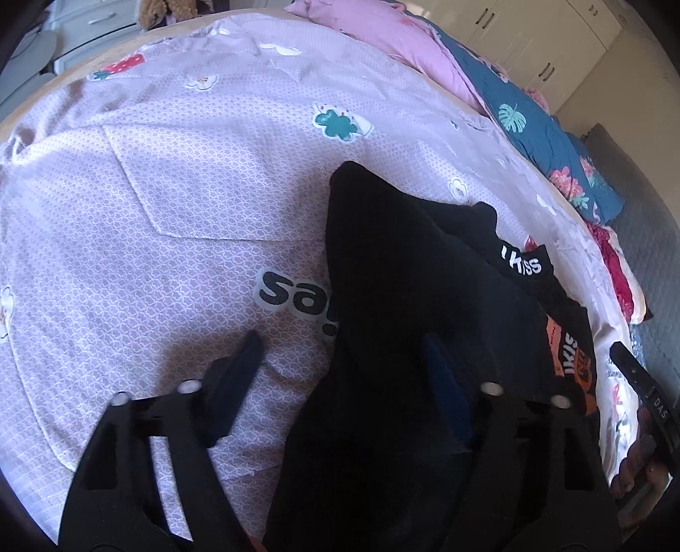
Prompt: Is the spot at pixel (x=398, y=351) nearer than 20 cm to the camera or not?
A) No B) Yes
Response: B) Yes

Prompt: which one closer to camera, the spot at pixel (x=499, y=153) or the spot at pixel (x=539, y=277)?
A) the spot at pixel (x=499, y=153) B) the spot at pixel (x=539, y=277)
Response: B) the spot at pixel (x=539, y=277)

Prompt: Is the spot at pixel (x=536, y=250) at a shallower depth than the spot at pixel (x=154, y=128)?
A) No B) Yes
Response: A) No

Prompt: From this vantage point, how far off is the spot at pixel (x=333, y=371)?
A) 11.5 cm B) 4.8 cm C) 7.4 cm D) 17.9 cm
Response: A) 11.5 cm

